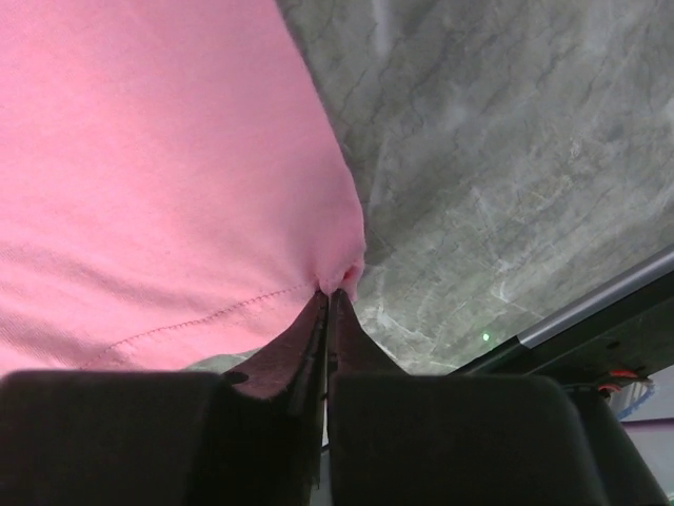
What distance separates the surface at (619, 39) from the surface at (246, 137) in m? Number only.
0.095

closer one? the surface at (595, 265) / the surface at (246, 137)
surface at (246, 137)

what depth is the surface at (178, 251) at
(Unit: m) Number only.
0.126

closest to cam between the surface at (651, 216) and the surface at (619, 39)?
surface at (619, 39)

